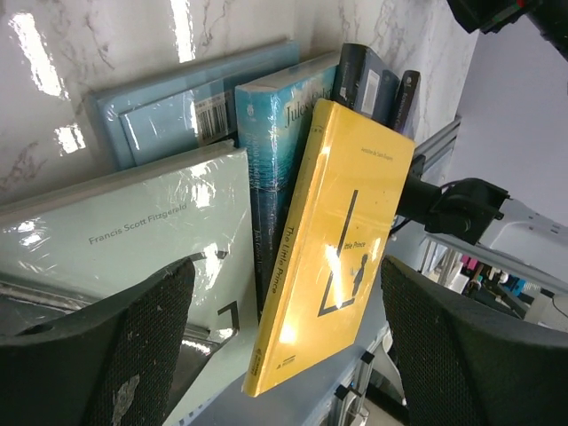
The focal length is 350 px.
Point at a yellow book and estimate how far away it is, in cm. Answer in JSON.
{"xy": [356, 161], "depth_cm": 25.5}
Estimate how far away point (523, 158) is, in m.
0.697
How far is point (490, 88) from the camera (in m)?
0.674
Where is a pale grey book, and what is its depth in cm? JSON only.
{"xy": [87, 240], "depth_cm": 16.4}
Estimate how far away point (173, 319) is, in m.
0.120
